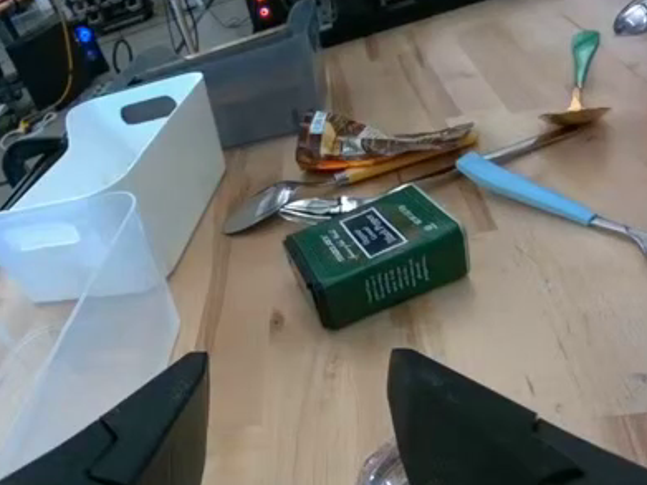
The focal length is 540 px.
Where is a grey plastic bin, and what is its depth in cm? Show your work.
Location: (263, 72)
Endpoints: (212, 49), (243, 144)
Apparent span = √((243 - 212)² + (144 - 49)²) = 100 px
Physical span ≈ 8.7 cm
Depth = focal length × physical span / apparent span = 540 × 8.7 / 100 = 47.0 cm
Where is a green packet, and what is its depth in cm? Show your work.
Location: (384, 254)
Endpoints: (304, 286), (457, 222)
Apparent span = √((457 - 304)² + (286 - 222)²) = 166 px
Physical span ≈ 8.2 cm
Depth = focal length × physical span / apparent span = 540 × 8.2 / 166 = 26.7 cm
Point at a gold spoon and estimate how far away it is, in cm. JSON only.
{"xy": [579, 115], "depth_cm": 34.1}
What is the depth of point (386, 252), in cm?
26.6
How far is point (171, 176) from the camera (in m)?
0.37
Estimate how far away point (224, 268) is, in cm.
35.7
